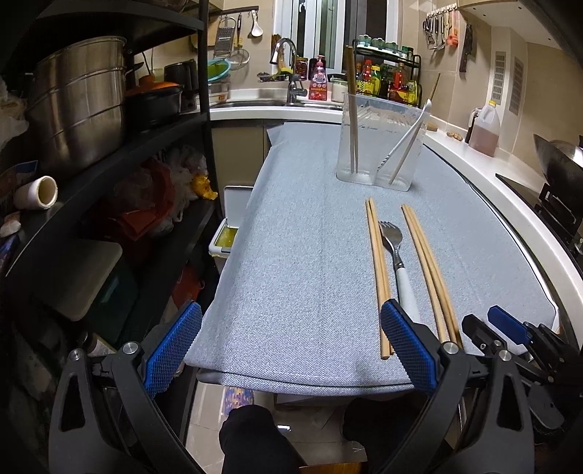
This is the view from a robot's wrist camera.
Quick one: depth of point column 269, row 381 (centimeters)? 13.4
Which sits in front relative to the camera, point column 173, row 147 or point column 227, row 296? point column 227, row 296
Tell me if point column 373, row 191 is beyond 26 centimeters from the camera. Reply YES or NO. YES.
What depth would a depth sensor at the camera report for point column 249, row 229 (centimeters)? 27.3
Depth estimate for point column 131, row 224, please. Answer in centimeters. 48.9
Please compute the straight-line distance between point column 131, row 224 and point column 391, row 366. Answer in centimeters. 63.2
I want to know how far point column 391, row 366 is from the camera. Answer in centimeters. 14.1
